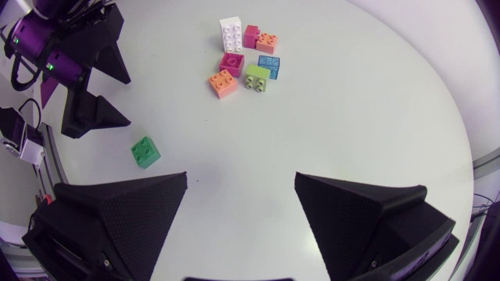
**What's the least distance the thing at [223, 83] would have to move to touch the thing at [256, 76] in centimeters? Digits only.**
1.3

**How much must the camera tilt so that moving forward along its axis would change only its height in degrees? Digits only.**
18

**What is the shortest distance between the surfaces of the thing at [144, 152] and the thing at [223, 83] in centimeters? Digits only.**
11.1

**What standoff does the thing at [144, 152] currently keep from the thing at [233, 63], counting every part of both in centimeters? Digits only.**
14.2

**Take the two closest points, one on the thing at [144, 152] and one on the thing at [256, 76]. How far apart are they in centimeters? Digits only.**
15.3

